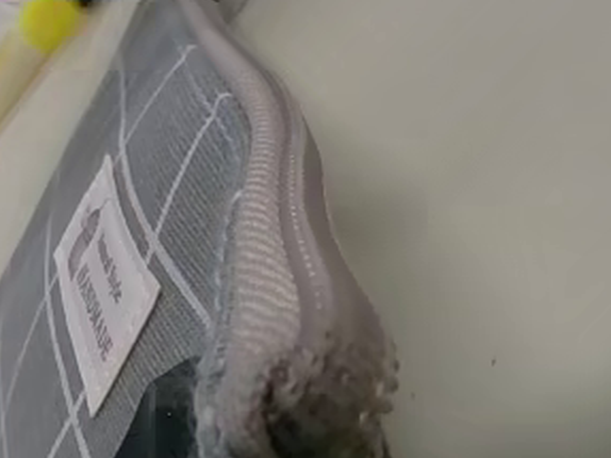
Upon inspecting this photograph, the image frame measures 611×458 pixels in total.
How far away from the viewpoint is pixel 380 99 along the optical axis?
151mm

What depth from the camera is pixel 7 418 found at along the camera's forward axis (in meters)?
0.160

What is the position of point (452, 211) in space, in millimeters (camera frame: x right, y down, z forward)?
(20, -2, 127)

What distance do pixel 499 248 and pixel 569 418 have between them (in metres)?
0.027

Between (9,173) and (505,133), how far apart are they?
0.226 m

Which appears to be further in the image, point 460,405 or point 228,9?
point 228,9

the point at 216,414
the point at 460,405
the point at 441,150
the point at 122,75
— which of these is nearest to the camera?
the point at 216,414

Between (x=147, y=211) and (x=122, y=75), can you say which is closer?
(x=147, y=211)

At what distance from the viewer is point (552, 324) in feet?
0.353

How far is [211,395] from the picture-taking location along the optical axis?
0.060 m

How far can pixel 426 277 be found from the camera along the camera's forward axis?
0.125 m

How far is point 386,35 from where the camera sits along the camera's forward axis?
158mm

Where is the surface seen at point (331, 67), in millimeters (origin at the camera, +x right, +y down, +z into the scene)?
(4, -30, 167)

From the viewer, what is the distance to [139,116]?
0.504ft

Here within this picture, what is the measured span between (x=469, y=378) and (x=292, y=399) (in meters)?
0.059

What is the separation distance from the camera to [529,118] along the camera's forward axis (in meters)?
0.125

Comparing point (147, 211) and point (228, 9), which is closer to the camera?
point (147, 211)

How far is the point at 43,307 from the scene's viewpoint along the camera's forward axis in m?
0.162

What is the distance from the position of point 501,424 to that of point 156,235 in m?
0.056

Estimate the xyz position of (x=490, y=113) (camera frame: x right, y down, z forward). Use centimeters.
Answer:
(2.6, -1.6, 13.0)

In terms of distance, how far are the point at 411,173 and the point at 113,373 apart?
0.055 m

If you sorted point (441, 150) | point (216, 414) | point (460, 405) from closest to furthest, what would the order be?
point (216, 414) < point (460, 405) < point (441, 150)

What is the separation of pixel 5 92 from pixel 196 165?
0.793 ft
